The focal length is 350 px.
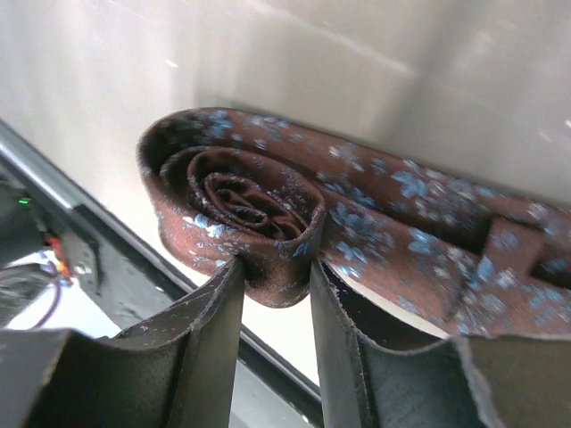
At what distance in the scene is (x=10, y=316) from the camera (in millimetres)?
134

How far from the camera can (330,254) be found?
0.483ft

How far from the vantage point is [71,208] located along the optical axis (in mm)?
332

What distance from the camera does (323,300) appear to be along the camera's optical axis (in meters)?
0.10

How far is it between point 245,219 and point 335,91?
0.201 feet

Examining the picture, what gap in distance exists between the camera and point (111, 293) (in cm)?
34.7

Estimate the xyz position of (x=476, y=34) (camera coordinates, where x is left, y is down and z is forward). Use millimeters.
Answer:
(-56, -53, 101)

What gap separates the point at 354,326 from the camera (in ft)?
0.26

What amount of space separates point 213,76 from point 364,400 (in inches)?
5.94

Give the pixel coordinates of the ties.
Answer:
[268,201]

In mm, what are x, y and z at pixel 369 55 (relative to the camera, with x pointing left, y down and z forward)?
(-29, -56, 120)

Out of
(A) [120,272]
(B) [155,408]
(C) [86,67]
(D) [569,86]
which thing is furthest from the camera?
(A) [120,272]

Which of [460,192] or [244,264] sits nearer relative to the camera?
[460,192]

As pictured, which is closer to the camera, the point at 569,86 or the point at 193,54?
the point at 569,86

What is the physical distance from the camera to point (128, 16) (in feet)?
0.59

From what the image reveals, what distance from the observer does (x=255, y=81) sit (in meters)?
0.15

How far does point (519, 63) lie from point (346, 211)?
71mm

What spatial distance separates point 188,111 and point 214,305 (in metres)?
0.10
